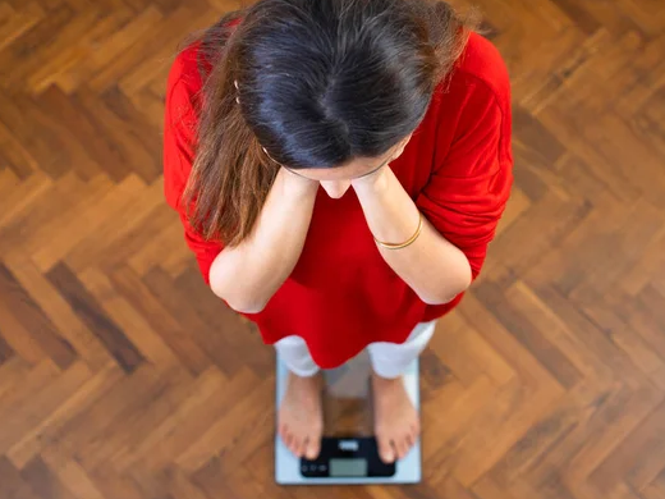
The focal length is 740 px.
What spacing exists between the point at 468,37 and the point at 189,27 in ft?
3.63

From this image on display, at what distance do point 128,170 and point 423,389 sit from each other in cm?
79

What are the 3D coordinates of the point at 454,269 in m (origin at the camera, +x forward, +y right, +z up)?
(0.82, 0.13, -0.02)

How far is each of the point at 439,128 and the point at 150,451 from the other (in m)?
1.04

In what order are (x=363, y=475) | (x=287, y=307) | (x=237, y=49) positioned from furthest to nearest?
(x=363, y=475) > (x=287, y=307) > (x=237, y=49)

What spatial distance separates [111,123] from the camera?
5.36 ft

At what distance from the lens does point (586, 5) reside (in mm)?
1671

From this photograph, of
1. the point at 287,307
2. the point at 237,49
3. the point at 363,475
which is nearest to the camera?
the point at 237,49

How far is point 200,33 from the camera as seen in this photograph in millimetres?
741

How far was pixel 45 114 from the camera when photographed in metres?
1.65

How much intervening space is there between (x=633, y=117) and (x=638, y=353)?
1.69 feet

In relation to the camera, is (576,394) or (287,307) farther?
(576,394)

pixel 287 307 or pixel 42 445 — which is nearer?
pixel 287 307

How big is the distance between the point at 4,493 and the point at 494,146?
1246 mm

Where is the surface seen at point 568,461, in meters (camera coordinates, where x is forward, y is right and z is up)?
(1.48, 0.47, -0.42)

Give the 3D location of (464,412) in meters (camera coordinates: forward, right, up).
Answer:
(1.51, 0.27, -0.33)

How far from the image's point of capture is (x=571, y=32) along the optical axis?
1.66 metres

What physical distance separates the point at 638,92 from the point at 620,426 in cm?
72

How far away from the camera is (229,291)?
2.73ft

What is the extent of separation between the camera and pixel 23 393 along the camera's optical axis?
5.03 feet

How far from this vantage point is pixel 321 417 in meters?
1.50

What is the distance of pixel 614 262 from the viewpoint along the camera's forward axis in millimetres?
1556
